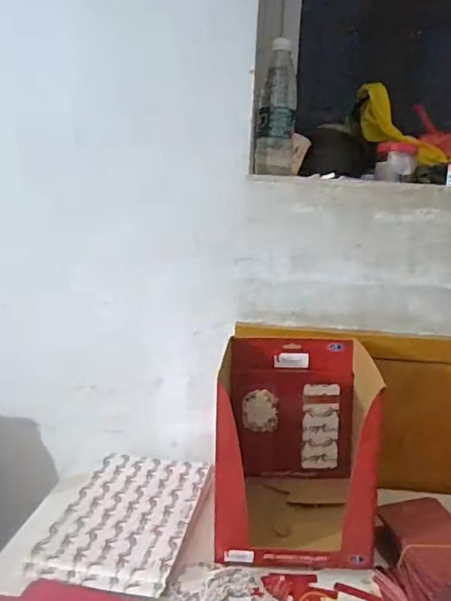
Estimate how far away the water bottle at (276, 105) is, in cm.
85.4
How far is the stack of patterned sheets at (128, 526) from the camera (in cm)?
72.1
